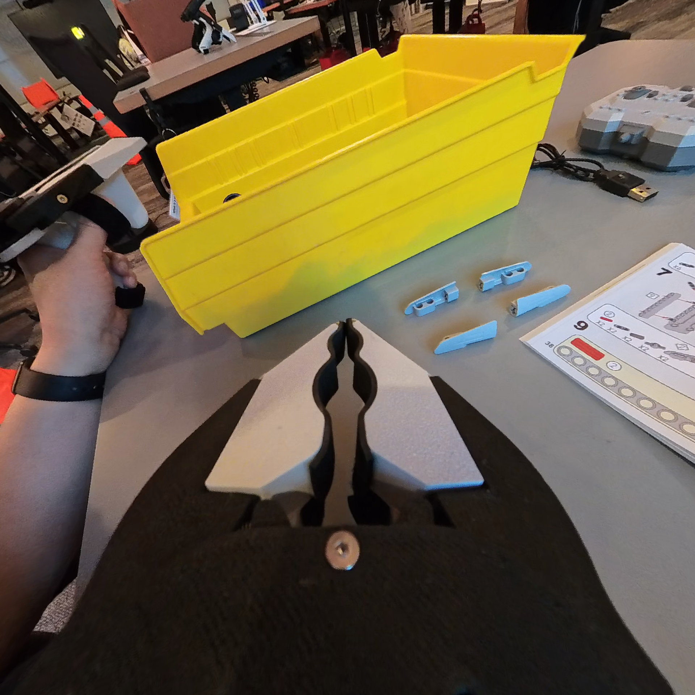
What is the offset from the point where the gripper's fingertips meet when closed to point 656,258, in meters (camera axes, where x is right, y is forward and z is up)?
(0.199, 0.033, 0.044)

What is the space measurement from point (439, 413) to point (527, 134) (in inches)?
8.96

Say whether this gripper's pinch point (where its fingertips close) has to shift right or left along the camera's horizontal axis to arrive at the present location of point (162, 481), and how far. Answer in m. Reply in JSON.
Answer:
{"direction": "left", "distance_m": 0.040}

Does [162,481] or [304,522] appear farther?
[304,522]

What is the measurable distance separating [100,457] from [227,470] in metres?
0.207

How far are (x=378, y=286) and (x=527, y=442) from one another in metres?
0.149

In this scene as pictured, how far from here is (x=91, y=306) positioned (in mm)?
247

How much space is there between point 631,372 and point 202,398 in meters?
0.262

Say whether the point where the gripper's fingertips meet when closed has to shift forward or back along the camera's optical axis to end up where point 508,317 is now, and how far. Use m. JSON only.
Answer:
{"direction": "forward", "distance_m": 0.037}

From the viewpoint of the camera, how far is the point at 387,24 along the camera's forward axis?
3132 mm

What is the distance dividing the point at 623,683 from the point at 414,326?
0.177 m

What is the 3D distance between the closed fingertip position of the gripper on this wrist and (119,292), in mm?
262

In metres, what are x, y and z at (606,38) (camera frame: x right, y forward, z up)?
(1.665, 1.874, 1.988)

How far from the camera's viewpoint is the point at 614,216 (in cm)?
21.9

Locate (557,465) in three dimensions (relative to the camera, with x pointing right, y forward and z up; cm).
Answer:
(9.8, 13.6, -5.5)

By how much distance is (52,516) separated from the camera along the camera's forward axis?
0.217 metres

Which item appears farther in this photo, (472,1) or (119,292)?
(472,1)

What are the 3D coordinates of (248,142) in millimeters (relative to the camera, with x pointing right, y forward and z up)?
(-104, 306, 215)

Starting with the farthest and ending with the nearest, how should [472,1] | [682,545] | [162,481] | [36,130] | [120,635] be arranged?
[472,1] → [36,130] → [682,545] → [162,481] → [120,635]

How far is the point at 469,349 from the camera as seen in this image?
0.602 ft

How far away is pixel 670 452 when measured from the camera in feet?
0.421

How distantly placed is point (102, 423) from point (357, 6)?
359.8cm

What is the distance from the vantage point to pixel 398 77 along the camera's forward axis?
0.317 meters

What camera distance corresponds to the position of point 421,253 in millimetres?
249

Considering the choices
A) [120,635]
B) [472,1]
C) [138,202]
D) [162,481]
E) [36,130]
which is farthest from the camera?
[472,1]

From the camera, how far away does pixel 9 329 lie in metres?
1.897

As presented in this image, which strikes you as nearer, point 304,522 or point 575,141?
point 304,522
